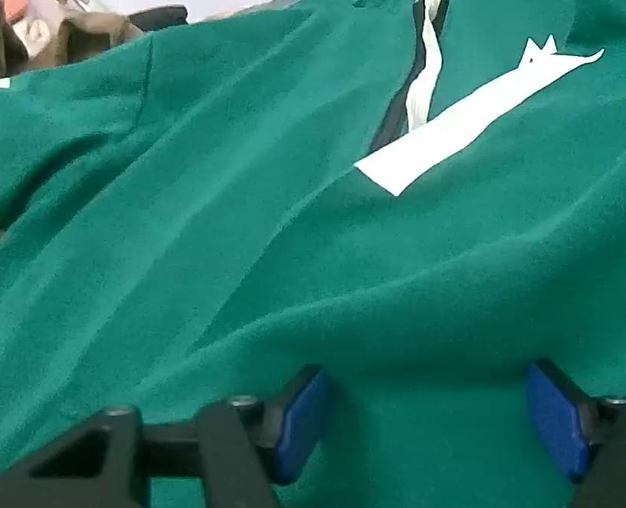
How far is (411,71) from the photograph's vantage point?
0.310 m

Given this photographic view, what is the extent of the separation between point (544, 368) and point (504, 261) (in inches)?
1.09

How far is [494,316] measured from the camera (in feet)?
0.421

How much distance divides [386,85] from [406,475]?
23.6 cm

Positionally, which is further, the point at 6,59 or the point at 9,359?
the point at 6,59

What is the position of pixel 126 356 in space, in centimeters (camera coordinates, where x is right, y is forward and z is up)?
(-7.3, 20.8, -3.9)

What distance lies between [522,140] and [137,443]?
0.164 m

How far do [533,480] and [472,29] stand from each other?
28.0 cm

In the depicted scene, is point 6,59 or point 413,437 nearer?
point 413,437

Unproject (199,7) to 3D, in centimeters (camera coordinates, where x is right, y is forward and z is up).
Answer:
(-40.0, 170.4, 79.6)

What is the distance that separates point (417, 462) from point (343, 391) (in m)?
0.026

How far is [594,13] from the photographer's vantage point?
0.825 feet

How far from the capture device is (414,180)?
0.600 ft

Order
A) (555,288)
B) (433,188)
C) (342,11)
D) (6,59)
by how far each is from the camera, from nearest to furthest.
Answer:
(555,288) < (433,188) < (342,11) < (6,59)

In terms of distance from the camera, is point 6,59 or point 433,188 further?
point 6,59

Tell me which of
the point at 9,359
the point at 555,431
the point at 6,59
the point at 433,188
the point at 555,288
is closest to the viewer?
the point at 555,431

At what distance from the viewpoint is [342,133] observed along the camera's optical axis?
0.287 m

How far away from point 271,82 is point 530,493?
0.313 m

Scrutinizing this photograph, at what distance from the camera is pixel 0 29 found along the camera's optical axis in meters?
0.574

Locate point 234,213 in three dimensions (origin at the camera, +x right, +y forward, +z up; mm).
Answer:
(-34, 242, 17)

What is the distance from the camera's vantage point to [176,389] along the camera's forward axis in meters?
0.162

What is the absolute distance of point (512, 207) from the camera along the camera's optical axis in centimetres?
16.7

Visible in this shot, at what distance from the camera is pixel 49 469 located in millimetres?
78
